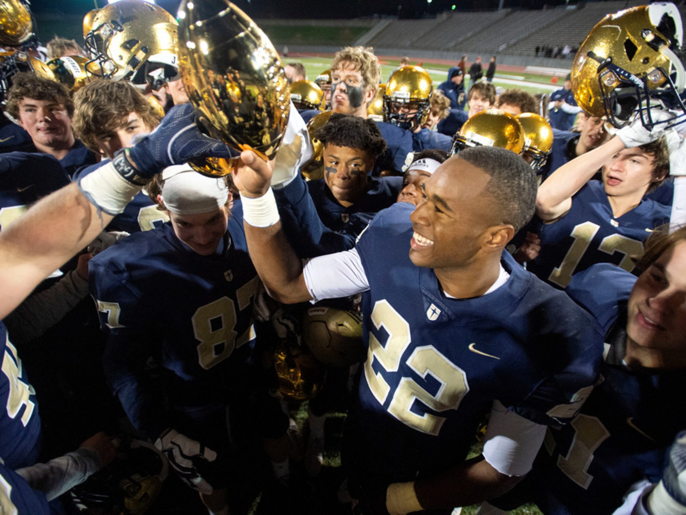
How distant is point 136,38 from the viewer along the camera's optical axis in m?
3.26

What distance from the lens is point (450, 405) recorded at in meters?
1.39

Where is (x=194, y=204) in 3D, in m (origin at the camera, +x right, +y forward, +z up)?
(-0.66, 1.62, 0.23)

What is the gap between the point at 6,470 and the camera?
3.28 ft

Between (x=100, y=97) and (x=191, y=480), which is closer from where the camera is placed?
(x=191, y=480)

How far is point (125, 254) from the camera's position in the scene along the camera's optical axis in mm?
1697

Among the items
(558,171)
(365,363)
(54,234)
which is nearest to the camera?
(54,234)

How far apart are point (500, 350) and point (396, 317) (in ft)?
1.34

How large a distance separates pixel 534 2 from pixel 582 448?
164ft

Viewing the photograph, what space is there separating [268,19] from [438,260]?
54.7m

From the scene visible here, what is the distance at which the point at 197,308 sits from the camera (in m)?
1.80

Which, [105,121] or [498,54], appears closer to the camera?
[105,121]

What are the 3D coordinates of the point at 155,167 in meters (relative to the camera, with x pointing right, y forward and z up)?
(-0.53, 1.04, 0.25)

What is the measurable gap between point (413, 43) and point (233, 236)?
153 feet

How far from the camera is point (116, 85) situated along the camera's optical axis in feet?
7.67

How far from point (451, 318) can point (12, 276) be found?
1.33 metres

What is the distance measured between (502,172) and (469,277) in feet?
1.30

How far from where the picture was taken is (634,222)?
239 centimetres

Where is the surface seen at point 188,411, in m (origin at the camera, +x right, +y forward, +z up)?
(-0.84, 2.00, -0.84)

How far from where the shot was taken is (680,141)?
83.3 inches

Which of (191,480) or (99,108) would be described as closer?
(191,480)

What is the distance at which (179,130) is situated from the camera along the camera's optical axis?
1032 mm

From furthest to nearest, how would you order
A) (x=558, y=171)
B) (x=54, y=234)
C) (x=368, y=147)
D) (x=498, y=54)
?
(x=498, y=54) > (x=368, y=147) > (x=558, y=171) > (x=54, y=234)
